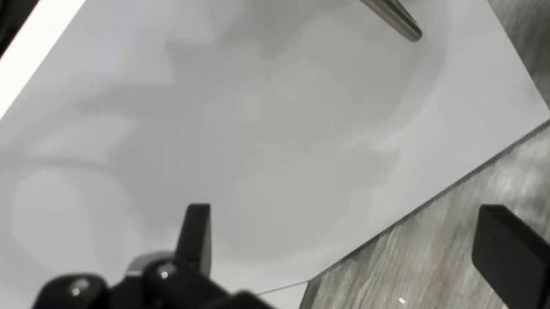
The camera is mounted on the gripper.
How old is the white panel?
Can't tell from the photo
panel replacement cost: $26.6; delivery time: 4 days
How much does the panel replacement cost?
The panel replacement costs $26.6.
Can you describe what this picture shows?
A robot's or hand-held gripper's black fingers are seen in front of a plain white panel with a metal bar at the top, with a grey wood-grain surface to the right.
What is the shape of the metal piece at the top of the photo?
A straight bar with a rounded end
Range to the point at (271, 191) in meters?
0.396 metres.
